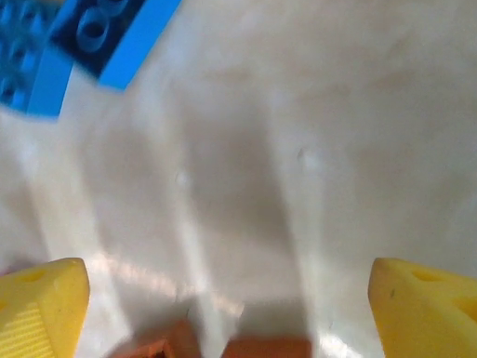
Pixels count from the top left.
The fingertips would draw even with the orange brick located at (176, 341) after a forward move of 20 millimetres.
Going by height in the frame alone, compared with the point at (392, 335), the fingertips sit higher.
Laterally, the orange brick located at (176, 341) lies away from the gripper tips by 19 millimetres left.
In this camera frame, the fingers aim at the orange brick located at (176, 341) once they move down.
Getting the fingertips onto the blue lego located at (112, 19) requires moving 44 millimetres left, 53 millimetres up and 76 millimetres forward.
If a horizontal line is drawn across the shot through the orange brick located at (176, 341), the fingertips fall above it.
